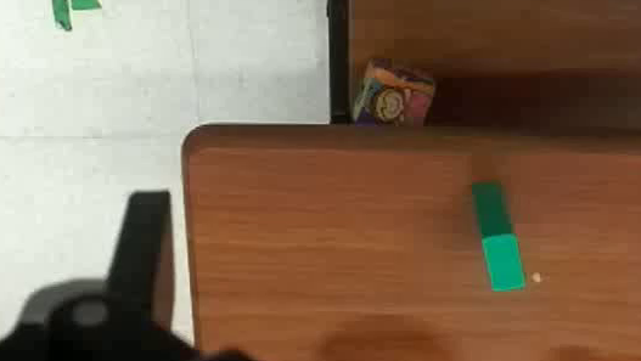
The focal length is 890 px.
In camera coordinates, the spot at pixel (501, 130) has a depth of 49.4 centimetres.
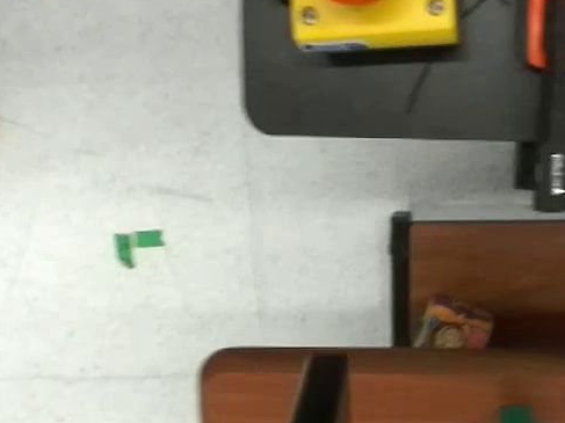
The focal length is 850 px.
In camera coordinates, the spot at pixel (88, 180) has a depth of 137.7 centimetres.
